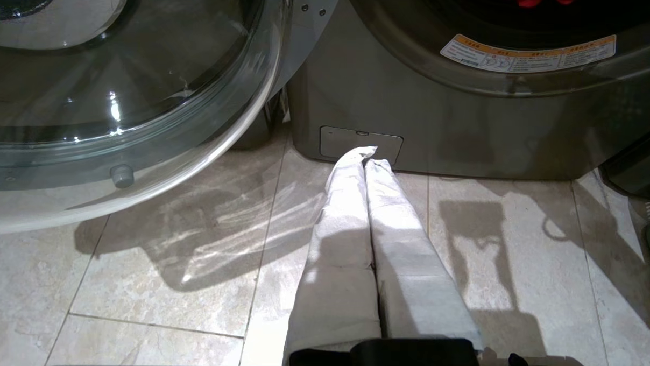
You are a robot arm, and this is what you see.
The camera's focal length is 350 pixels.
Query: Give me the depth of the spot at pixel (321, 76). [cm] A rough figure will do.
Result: 56 centimeters.
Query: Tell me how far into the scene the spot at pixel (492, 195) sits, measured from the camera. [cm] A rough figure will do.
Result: The camera is 77 centimeters from the spot at pixel (492, 195).
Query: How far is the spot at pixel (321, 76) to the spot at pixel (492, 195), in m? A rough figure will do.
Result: 0.48 meters
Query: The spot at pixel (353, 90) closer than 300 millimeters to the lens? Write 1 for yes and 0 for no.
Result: 0
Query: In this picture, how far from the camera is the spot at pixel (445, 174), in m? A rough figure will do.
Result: The depth is 0.77 meters.
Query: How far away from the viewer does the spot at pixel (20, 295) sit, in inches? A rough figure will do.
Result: 26 inches, roughly.
